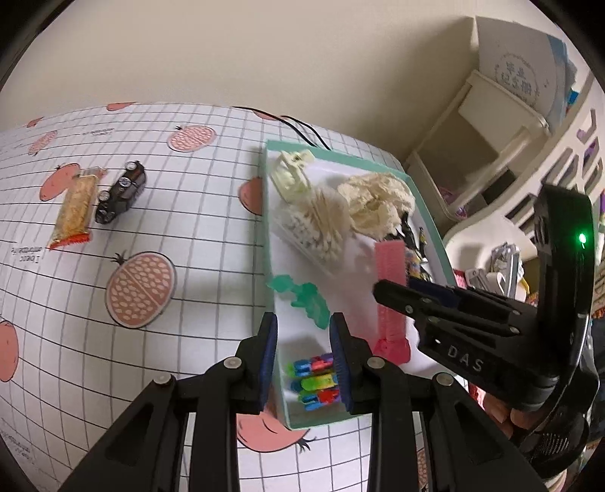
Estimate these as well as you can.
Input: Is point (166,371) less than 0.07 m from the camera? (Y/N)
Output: N
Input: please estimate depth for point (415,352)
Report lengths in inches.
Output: 8.4 in
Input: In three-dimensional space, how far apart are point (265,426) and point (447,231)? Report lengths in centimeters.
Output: 43.7 cm
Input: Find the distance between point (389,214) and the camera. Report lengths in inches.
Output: 9.0 in
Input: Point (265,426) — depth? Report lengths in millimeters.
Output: 141 mm
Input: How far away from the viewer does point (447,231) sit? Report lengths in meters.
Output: 0.388 m
